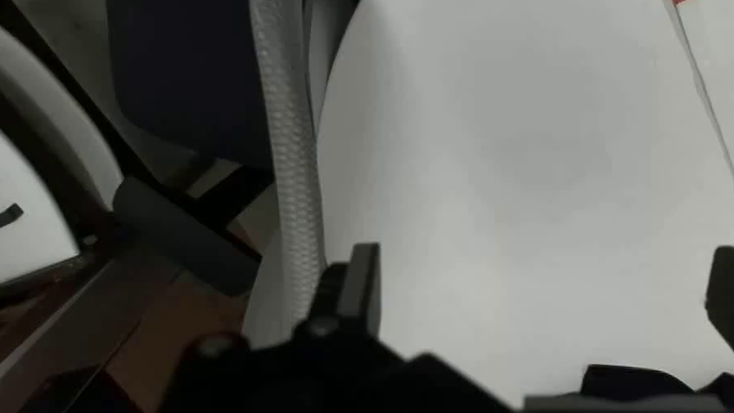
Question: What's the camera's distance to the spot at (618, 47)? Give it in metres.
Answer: Somewhere near 0.511 metres.

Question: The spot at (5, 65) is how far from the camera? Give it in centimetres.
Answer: Close to 108.2 centimetres.

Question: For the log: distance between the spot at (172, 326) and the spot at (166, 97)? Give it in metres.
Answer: That's roughly 0.677 metres.

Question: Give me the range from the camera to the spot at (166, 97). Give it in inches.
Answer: I'd say 41.7 inches.

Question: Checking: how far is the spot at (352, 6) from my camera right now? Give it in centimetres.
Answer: It's roughly 56.9 centimetres from the lens.

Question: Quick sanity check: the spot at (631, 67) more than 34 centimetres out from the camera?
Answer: yep

